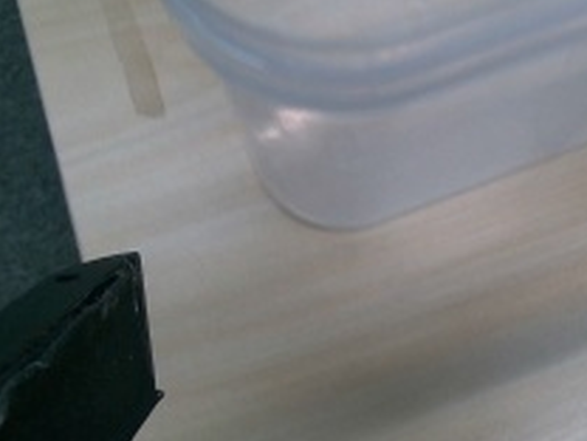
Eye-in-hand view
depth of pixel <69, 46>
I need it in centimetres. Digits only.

22.2

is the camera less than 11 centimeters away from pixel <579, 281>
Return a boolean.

false

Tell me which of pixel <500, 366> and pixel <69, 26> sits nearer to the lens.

pixel <500, 366>

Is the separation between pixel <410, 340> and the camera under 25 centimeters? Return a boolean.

true

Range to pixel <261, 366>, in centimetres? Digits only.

18.5

